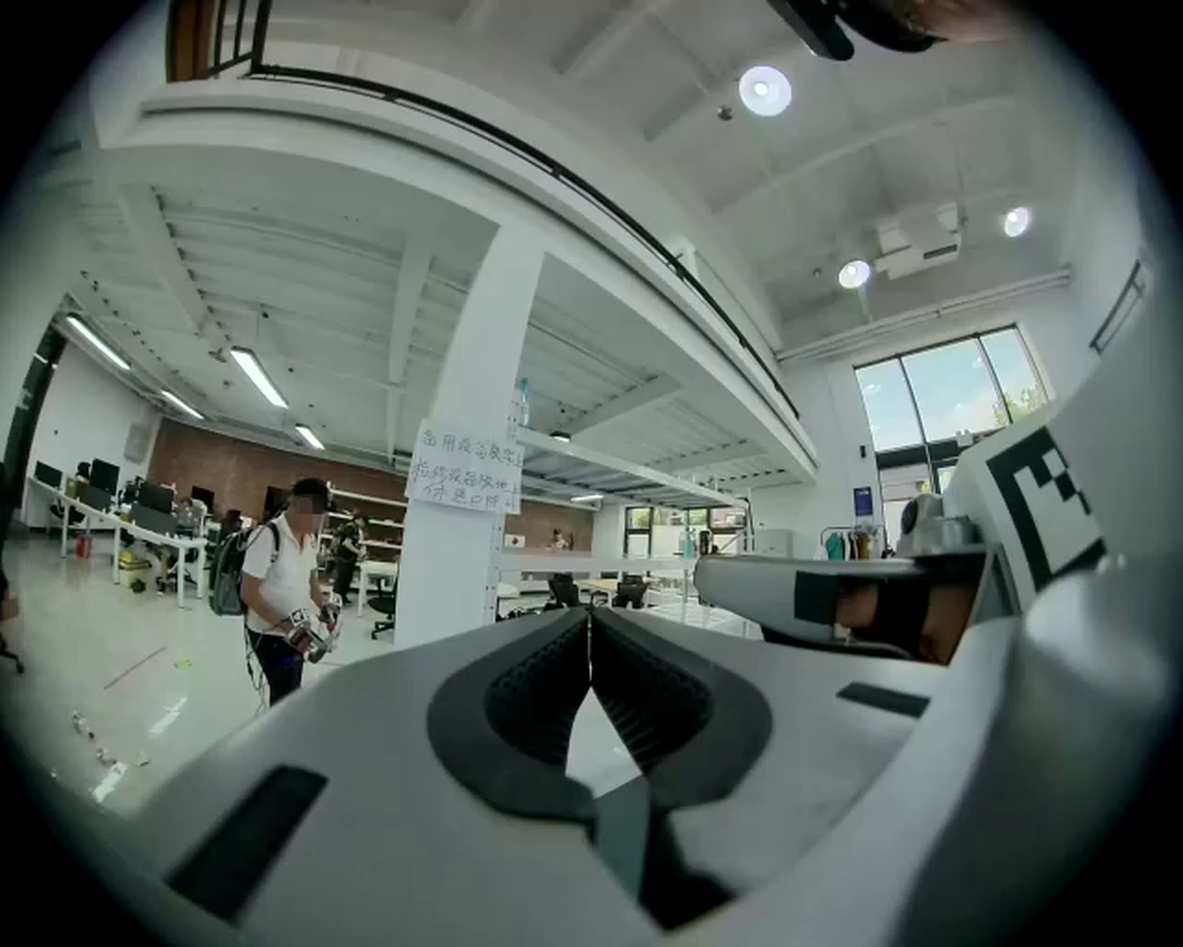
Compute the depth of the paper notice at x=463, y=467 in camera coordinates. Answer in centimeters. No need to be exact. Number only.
69

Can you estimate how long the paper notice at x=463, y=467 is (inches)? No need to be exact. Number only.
11

